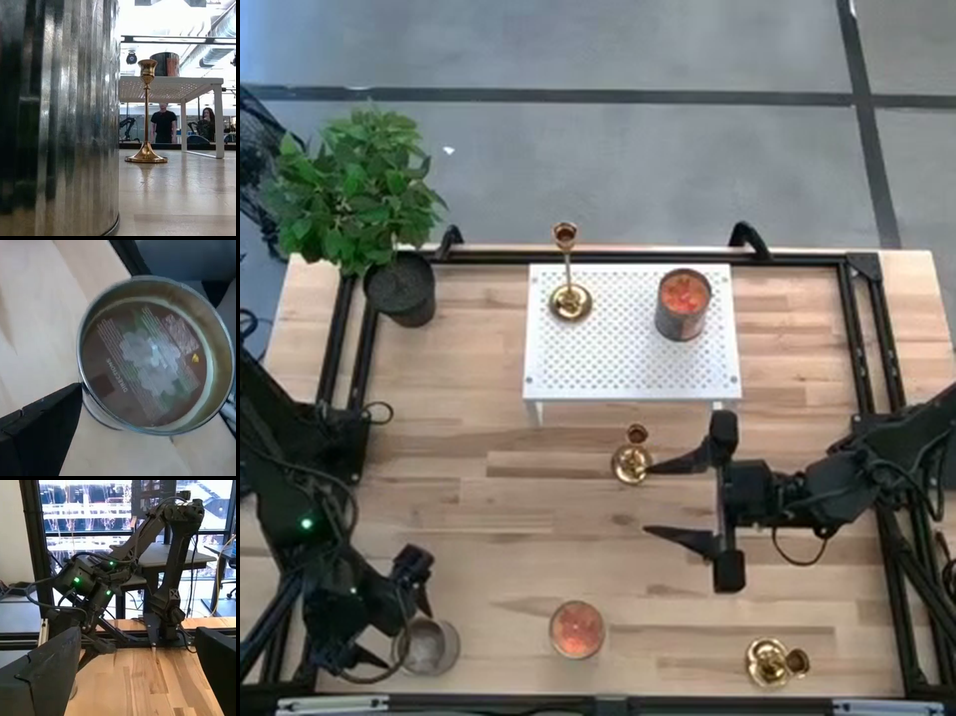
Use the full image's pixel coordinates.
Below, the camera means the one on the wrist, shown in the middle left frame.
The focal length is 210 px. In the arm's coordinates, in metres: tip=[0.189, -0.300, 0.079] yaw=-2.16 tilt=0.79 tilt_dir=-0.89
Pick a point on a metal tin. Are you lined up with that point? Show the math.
Metal tin: pixel (156, 364)
Going straight down, the gripper lands at: (159, 397)
Error right in the image ≈ -0.003 m
Error up in the image ≈ 0.015 m
Image right, in the arm's axes = (cos(yaw), sin(yaw)) = (cos(-2.16), sin(-2.16)) = (-0.556, -0.831)
Image up, in the arm's axes = (-sin(yaw), cos(yaw)) = (0.831, -0.556)
Move = error right * image right + error up * image up = -0.003 * (-0.556, -0.831) + 0.015 * (0.831, -0.556) = (0.014, -0.006) m
New position = tip + move = (0.189, -0.300) + (0.014, -0.006) = (0.203, -0.306) m
Length of the move = sqrt(0.014^2 + (-0.006)^2) = 0.015 m
Lined up (within 0.02 m)? 0.015 < 0.02, so yes
